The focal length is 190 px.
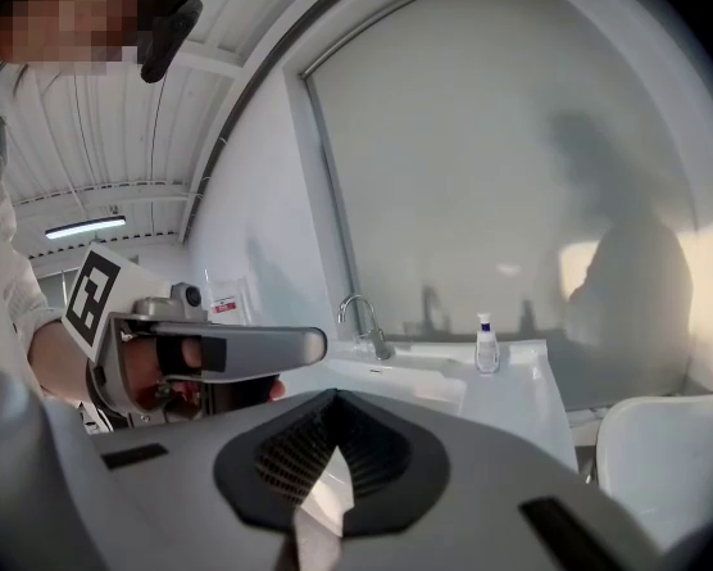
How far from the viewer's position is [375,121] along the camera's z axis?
28.85 inches

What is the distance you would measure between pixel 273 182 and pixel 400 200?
2.368 feet

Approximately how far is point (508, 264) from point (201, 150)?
246.7 cm

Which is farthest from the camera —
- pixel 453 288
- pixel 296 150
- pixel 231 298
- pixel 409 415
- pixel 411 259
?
pixel 231 298

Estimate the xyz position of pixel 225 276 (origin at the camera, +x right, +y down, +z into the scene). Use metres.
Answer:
(-1.305, -0.106, 1.698)

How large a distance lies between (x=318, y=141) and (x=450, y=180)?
2.414ft

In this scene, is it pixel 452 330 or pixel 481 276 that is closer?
pixel 481 276

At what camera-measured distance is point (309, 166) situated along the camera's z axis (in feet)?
2.803

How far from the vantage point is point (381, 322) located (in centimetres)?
85.2

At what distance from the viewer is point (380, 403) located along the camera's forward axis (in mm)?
87

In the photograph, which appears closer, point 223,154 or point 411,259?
point 411,259

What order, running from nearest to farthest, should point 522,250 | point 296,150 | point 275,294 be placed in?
point 522,250 < point 296,150 < point 275,294

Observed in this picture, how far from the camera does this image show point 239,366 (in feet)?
0.287

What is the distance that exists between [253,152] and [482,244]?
143.8 cm

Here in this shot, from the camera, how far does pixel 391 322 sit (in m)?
0.822

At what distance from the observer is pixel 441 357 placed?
546mm

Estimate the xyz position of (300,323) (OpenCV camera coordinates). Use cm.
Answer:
(-30.2, 20.7, 100.7)

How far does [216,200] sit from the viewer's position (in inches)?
64.53

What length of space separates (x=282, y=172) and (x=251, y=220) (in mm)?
445

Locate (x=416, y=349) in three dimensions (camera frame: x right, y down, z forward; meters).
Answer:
(0.197, 0.208, 0.603)

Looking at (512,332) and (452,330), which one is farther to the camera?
(452,330)

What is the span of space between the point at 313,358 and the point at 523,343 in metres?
0.571

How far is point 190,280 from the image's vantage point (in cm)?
319.0
